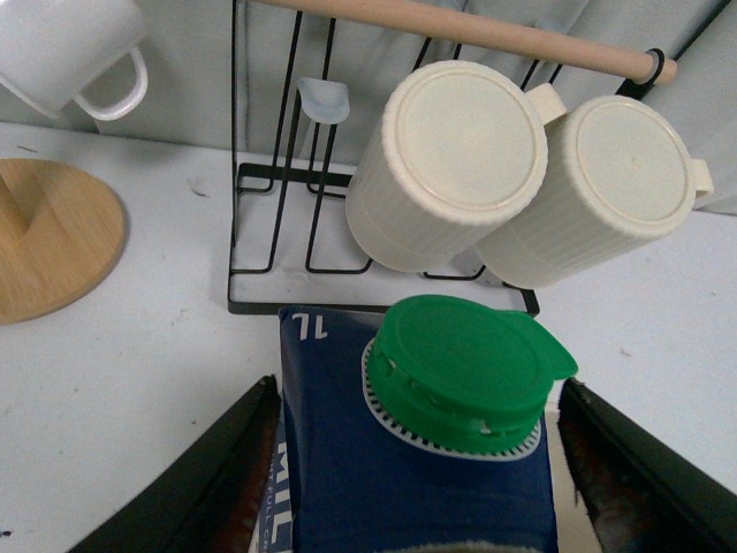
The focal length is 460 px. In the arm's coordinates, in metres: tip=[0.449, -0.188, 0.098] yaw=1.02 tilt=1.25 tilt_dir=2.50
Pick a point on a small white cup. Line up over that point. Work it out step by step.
Small white cup: at (63, 52)
Spot straight below the gripper: (408, 380)
Offset right in the picture: about -0.139 m
Offset up in the picture: about 0.155 m
Picture right, in the arm's axes = (cos(yaw), sin(yaw)) = (cos(1.02), sin(1.02)) = (0.523, 0.852)
Picture up, in the arm's axes = (-sin(yaw), cos(yaw)) = (-0.852, 0.523)
Move = offset right * picture right + offset up * picture up = -0.139 * (0.523, 0.852) + 0.155 * (-0.852, 0.523) = (-0.205, -0.037) m
Goal = tip + move = (0.449, -0.188) + (-0.205, -0.037) = (0.244, -0.225) m
Distance to move = sqrt((-0.205)^2 + (-0.037)^2) = 0.208 m
Lined up before moving (within 0.02 m)? 0.208 >= 0.02, so no
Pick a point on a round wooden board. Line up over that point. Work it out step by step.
Round wooden board: at (46, 236)
Spot straight below the gripper: (408, 380)
Offset right in the picture: about -0.168 m
Offset up in the picture: about 0.150 m
Picture right, in the arm's axes = (cos(yaw), sin(yaw)) = (cos(1.02), sin(1.02)) = (0.523, 0.852)
Picture up, in the arm's axes = (-sin(yaw), cos(yaw)) = (-0.852, 0.523)
Move = offset right * picture right + offset up * picture up = -0.168 * (0.523, 0.852) + 0.150 * (-0.852, 0.523) = (-0.216, -0.065) m
Goal = tip + move = (0.449, -0.188) + (-0.216, -0.065) = (0.233, -0.253) m
Distance to move = sqrt((-0.216)^2 + (-0.065)^2) = 0.226 m
Lined up before moving (within 0.02 m)? 0.226 >= 0.02, so no
